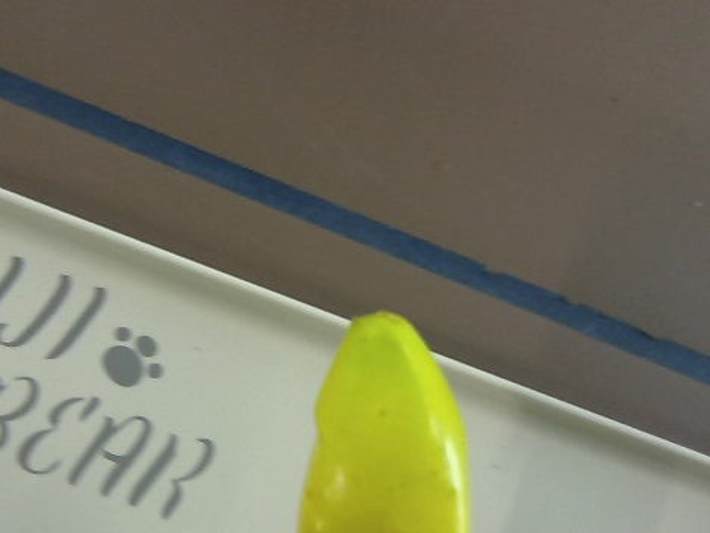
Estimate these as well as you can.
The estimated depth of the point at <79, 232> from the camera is 23.1 cm.
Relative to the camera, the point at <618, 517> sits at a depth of 25.6 cm.
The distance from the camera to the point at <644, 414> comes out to 26.2 cm.
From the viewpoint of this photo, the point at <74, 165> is 23.7 cm away.
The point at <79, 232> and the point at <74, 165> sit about 2.4 cm from each other.
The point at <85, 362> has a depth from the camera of 23.3 cm.
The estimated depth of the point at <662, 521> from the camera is 25.7 cm.
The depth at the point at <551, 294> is 25.9 cm.
